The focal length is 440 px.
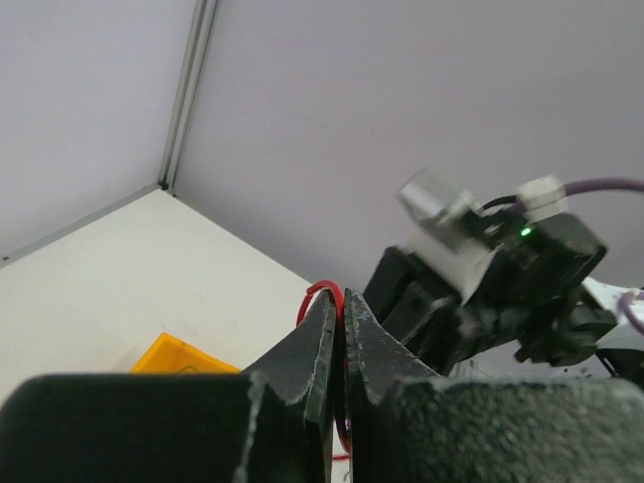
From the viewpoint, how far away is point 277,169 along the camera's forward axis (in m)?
0.921

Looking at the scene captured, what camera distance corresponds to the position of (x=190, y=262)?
858 mm

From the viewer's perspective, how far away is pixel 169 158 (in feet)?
3.276

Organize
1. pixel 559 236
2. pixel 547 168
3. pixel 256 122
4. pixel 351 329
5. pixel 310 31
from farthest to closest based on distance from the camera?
pixel 256 122 > pixel 310 31 > pixel 547 168 > pixel 559 236 > pixel 351 329

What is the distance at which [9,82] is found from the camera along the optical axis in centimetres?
56.7

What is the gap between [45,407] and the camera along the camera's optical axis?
34 mm

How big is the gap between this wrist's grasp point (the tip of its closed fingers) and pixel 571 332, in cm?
26.5

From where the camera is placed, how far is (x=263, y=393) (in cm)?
3.7

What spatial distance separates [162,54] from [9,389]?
0.576 metres

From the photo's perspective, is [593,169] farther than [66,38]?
Yes

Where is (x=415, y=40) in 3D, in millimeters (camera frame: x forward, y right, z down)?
(712, 154, -331)

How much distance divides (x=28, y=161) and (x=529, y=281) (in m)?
0.696

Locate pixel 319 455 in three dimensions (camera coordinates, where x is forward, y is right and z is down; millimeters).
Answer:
(60, 0, 30)

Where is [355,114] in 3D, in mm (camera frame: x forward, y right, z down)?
(804, 63, -234)

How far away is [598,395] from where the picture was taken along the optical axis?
32mm

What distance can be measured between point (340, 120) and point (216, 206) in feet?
1.230

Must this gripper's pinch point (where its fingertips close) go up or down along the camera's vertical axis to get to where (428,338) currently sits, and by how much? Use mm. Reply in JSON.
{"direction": "down", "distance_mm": 41}

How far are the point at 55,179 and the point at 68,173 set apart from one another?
0.027m

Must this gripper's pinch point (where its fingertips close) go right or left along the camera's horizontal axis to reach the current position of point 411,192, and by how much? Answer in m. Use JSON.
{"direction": "right", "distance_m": 0.045}

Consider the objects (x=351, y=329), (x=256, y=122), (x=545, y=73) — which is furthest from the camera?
(x=256, y=122)

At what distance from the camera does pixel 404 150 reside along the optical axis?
2.610 feet

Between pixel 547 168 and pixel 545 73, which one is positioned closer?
pixel 545 73

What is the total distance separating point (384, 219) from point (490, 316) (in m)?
0.570

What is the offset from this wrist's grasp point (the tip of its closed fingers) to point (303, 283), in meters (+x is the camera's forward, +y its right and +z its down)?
(0.788, -0.047, 0.069)

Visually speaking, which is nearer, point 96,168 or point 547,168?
point 547,168

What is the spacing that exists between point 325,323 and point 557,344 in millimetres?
293

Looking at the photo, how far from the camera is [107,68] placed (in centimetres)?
69.7
